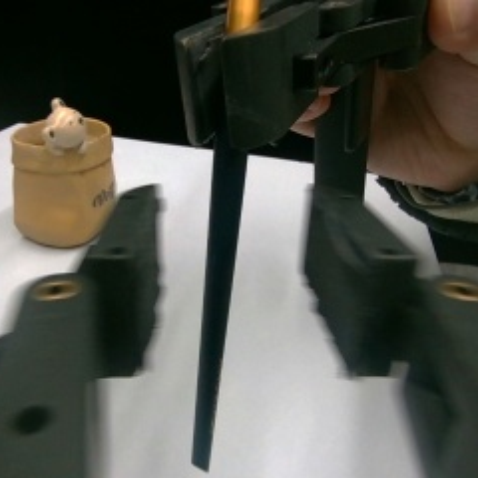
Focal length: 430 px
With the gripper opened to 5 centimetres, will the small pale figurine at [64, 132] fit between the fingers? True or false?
True.
